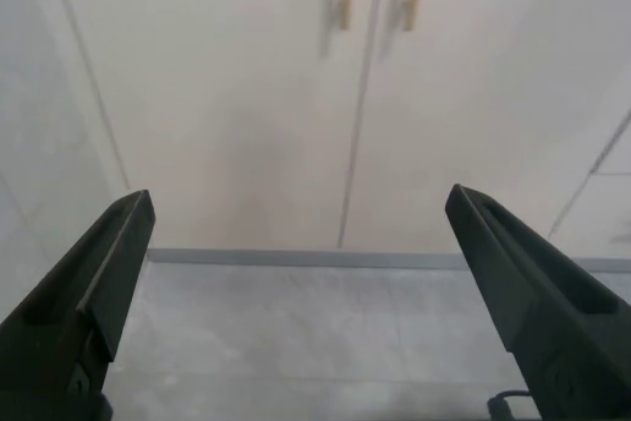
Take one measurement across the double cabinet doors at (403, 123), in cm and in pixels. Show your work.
Physical span: about 82.0 cm
Edge pixels: (110, 123), (618, 123)
Apparent span = 618 - 110 = 508 px
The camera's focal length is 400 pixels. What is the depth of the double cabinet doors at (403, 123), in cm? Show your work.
Depth = focal length * physical span / apparent span = 400 * 82.0 / 508 = 64.6 cm
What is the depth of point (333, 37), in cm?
54.2
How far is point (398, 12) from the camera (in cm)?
51.6
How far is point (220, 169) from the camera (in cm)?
70.7
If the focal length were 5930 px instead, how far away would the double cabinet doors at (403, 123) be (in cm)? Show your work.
Depth = focal length * physical span / apparent span = 5930 * 82.0 / 508 = 957.2 cm
